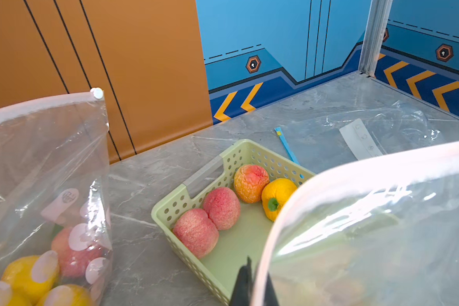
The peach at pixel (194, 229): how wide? 63 mm or so.
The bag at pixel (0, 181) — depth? About 253 mm.
